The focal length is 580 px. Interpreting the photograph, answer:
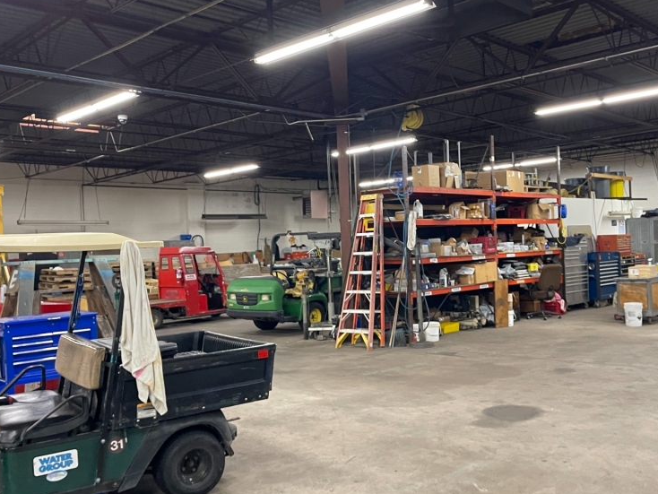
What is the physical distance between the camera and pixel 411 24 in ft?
33.7

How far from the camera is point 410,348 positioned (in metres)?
9.63

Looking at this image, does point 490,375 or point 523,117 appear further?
point 523,117

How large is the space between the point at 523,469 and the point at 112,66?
39.6 feet

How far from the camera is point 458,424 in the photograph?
5.38m

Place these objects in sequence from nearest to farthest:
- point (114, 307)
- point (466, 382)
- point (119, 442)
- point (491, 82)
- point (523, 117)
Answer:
point (119, 442)
point (114, 307)
point (466, 382)
point (491, 82)
point (523, 117)

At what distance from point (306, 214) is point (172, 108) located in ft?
44.1

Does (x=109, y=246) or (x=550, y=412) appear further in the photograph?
(x=550, y=412)

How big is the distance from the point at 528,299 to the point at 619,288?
2.08 metres

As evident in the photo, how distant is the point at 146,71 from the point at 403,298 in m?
7.92

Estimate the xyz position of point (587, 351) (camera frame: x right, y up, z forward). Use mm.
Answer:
(3942, -1587, 8605)

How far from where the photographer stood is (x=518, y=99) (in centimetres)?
1619

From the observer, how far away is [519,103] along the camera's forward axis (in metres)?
16.6

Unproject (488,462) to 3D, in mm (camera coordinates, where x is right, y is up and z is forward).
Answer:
(1228, -1658, 4411)

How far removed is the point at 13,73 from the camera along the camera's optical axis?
32.0ft

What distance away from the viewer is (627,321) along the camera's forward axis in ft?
35.9

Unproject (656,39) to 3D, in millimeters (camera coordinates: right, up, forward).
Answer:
(5531, 3515, 9439)

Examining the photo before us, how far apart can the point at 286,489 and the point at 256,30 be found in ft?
29.4

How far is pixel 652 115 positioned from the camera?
17.6 metres

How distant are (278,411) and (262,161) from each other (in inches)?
683

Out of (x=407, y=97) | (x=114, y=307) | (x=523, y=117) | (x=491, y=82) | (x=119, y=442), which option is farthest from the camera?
(x=523, y=117)

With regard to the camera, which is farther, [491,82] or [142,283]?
[491,82]

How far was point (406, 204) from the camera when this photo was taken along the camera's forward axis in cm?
997
